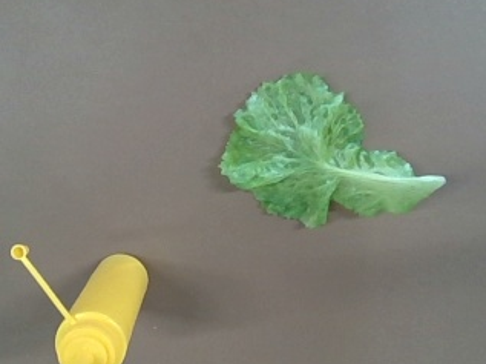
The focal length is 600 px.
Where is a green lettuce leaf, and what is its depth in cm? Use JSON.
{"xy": [296, 154], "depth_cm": 48.4}
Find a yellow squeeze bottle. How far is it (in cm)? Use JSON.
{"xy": [95, 329], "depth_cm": 38.0}
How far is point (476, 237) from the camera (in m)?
0.511
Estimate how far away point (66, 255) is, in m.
0.526
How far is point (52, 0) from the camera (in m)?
0.483
